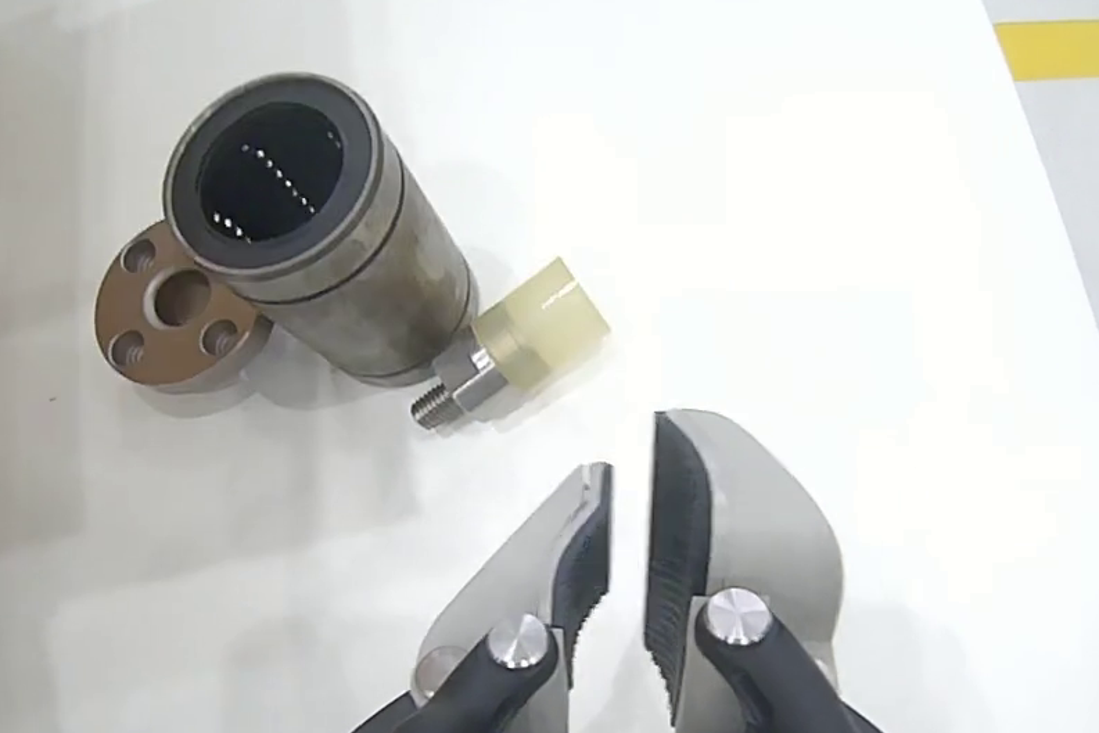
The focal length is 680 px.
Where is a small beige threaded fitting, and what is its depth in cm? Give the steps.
Position in the image: (524, 340)
Edges: (417, 423), (588, 297)
Apparent span = sqrt((588 - 417)**2 + (423 - 297)**2) = 212 px
Actual span ~ 6.2 cm
Distance = focal length * actual span / apparent span = 680 * 6.2 / 212 = 19.9 cm
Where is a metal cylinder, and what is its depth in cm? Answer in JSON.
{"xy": [318, 230], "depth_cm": 14.4}
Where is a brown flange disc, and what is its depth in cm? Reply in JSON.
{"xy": [172, 318], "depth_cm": 20.6}
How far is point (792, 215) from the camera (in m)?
0.211
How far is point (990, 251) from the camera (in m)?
0.202
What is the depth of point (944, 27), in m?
0.221
